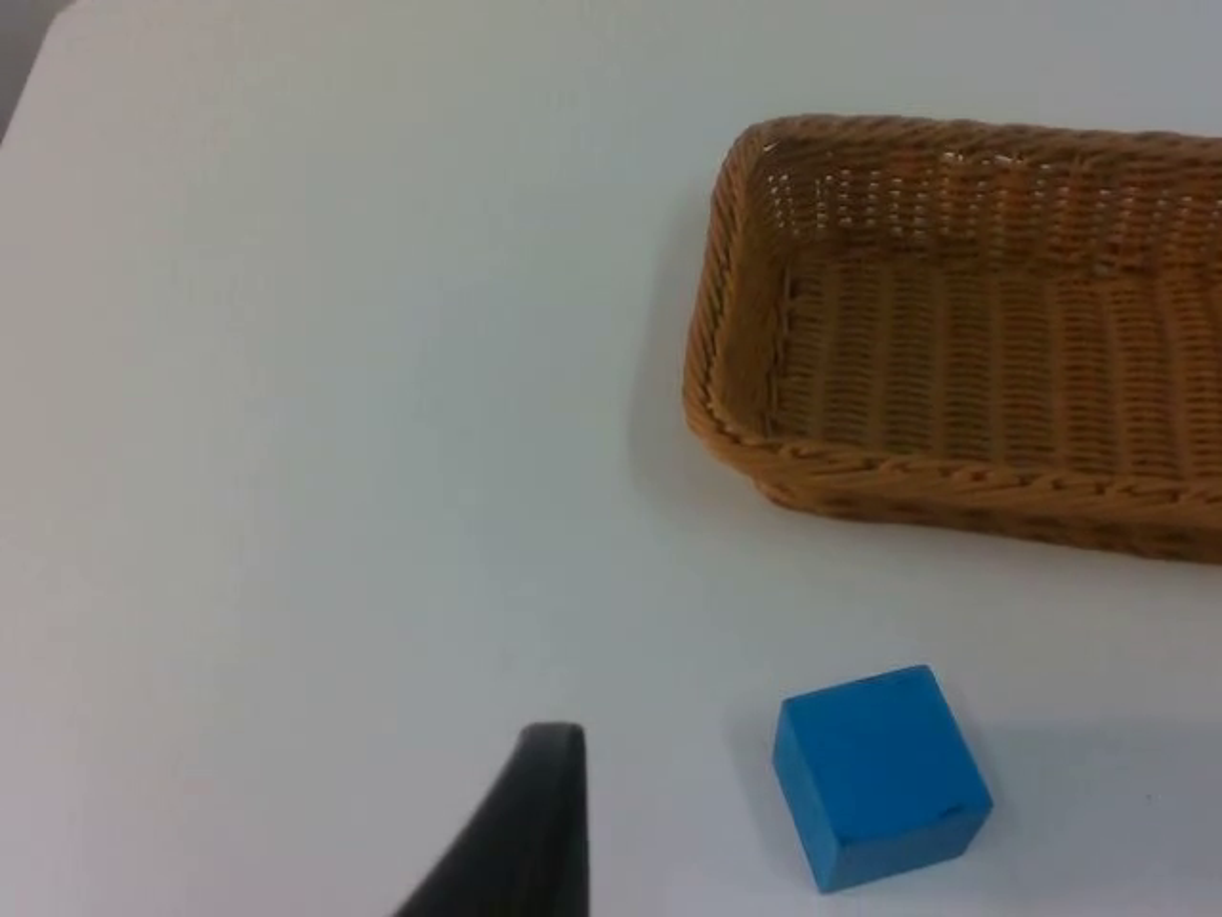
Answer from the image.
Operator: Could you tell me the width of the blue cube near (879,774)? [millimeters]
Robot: 62 millimeters
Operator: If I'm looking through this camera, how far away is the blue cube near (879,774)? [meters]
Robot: 0.358 meters
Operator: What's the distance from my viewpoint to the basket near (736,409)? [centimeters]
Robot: 44.1 centimeters
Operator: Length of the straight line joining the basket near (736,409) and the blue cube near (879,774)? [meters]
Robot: 0.147 meters
